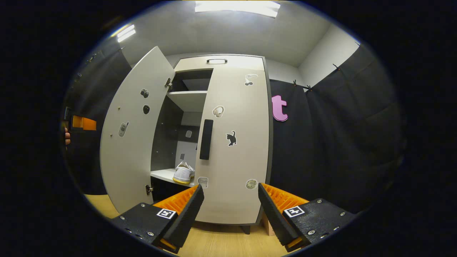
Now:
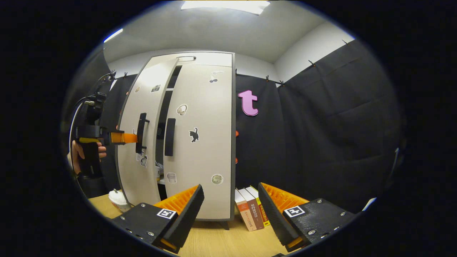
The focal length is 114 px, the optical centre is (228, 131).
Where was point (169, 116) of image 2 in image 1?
[205, 118]
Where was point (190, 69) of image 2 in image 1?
[223, 71]
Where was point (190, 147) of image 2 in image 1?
[227, 150]
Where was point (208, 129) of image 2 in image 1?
[245, 132]
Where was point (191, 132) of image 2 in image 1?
[228, 136]
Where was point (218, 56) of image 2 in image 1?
[249, 59]
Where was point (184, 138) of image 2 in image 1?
[220, 141]
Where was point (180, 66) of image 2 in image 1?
[211, 69]
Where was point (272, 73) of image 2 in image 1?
[298, 77]
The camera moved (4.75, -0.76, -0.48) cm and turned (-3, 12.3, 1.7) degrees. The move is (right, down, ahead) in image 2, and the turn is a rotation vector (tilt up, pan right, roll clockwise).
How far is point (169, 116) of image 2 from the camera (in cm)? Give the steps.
In image 1: (205, 118)
Lens distortion: too large to triangulate
Depth ≈ 38.5 cm
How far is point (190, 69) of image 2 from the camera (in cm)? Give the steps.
In image 1: (223, 71)
Lens distortion: too large to triangulate
Depth ≈ 45.4 cm
